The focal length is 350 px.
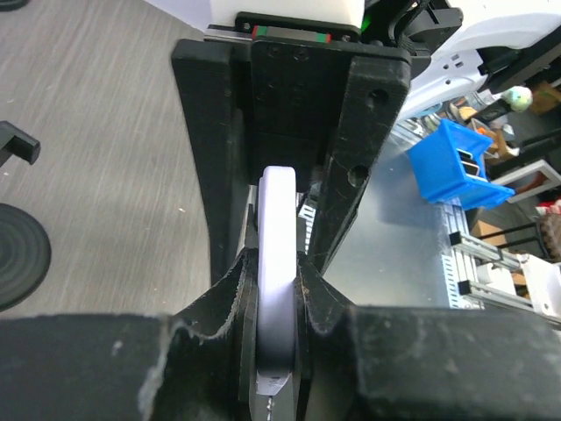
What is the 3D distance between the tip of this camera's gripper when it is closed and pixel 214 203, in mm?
35

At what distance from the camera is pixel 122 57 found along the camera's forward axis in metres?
0.503

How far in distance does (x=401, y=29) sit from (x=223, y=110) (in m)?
0.152

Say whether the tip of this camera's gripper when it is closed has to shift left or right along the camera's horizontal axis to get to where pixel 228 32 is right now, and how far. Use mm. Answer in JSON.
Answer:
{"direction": "left", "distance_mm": 18}

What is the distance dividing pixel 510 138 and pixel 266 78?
3970 mm

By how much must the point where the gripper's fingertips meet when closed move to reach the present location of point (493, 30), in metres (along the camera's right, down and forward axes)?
(0.189, -0.177, 0.148)

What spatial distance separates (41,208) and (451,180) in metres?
0.711

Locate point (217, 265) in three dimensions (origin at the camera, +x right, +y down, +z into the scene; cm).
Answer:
(-3.0, 2.5, 16.2)

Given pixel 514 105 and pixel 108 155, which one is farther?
pixel 514 105

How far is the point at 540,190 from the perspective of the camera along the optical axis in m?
2.864

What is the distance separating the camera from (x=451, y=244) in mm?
778

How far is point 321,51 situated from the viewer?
0.126 meters

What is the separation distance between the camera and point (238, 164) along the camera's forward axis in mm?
154

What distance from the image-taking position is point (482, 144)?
0.846 m

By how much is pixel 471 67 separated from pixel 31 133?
1.695 ft

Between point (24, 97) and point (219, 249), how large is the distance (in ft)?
1.333

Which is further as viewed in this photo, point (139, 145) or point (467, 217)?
point (467, 217)

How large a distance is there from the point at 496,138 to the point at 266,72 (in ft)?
12.547

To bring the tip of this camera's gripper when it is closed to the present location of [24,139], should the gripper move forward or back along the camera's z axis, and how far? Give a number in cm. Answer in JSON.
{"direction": "forward", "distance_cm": 5.0}

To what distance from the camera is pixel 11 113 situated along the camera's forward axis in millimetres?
395

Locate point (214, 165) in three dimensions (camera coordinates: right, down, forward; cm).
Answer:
(-2.9, -2.0, 14.8)

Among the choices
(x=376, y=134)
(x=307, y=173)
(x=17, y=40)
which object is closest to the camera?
(x=376, y=134)

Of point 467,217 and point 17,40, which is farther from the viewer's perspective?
point 467,217

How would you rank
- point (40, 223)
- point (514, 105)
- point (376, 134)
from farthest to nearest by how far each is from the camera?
1. point (514, 105)
2. point (40, 223)
3. point (376, 134)

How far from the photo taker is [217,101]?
13.3 cm

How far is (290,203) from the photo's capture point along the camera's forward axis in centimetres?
12.4

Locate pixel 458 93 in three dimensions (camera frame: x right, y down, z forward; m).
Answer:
(0.214, -0.143, 0.411)
